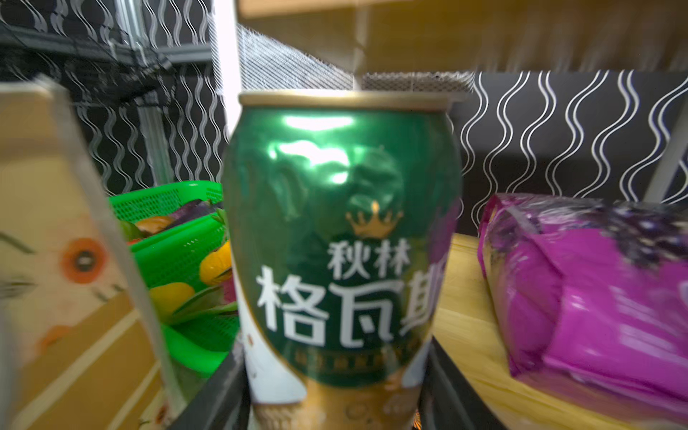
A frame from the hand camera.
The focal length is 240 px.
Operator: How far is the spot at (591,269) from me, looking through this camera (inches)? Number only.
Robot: 4.3
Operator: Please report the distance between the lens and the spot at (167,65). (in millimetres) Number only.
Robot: 545
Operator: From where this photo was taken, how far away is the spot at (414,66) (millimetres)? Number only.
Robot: 217
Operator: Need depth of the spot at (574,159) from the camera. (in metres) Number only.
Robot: 0.346
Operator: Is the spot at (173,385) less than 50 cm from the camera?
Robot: Yes
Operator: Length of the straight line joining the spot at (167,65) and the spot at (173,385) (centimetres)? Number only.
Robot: 60.4
